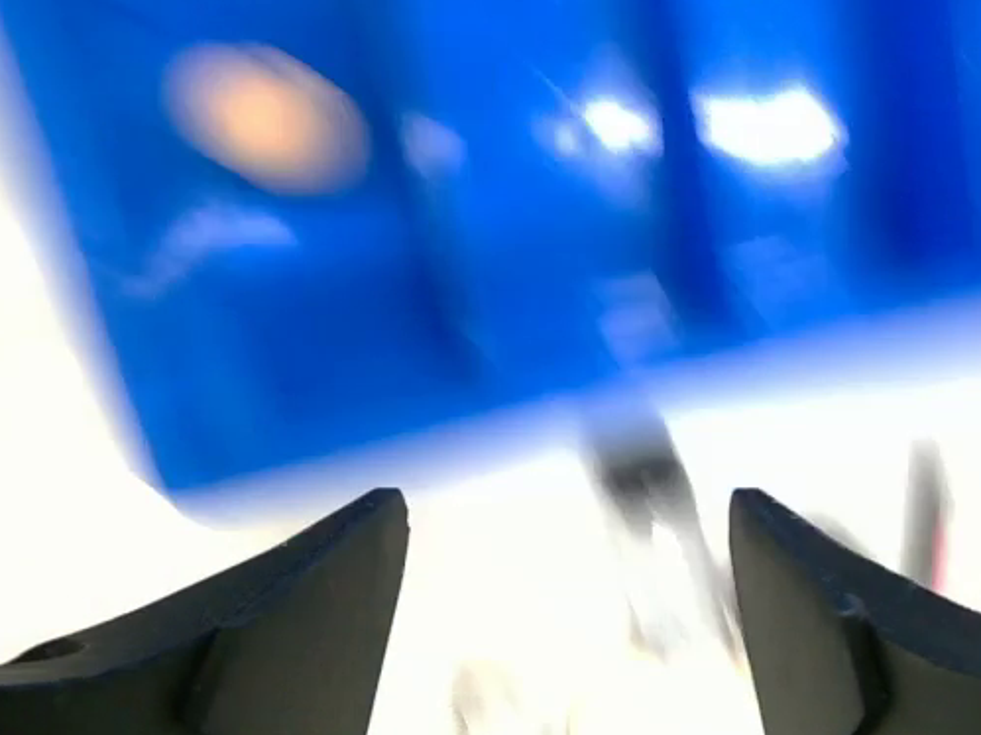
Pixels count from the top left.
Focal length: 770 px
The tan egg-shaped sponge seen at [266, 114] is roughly 4.2 centimeters across.
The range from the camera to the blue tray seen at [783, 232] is 28.6 centimeters.
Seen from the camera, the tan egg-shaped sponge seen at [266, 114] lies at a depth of 24.9 centimeters.
